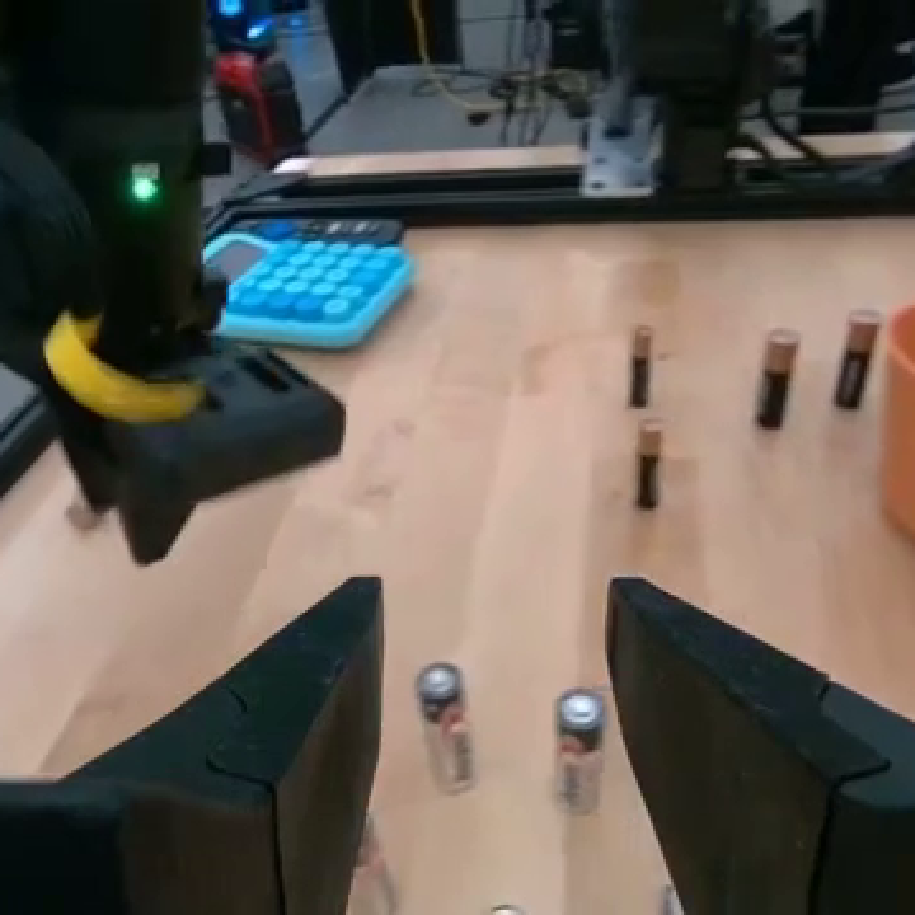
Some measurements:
If the blue calculator at 313,291 and the small dark-and-silver cylindrical battery at 867,318 were swept leftward together in the camera's view, which of the small dark-and-silver cylindrical battery at 867,318 or the blue calculator at 313,291 would be at the back, liable to be bumped from behind? The small dark-and-silver cylindrical battery
Of the two ends of the x-interval covering the small dark-and-silver cylindrical battery at 867,318 and the blue calculator at 313,291, which, left or right, is set by the small dark-and-silver cylindrical battery at 867,318? Right
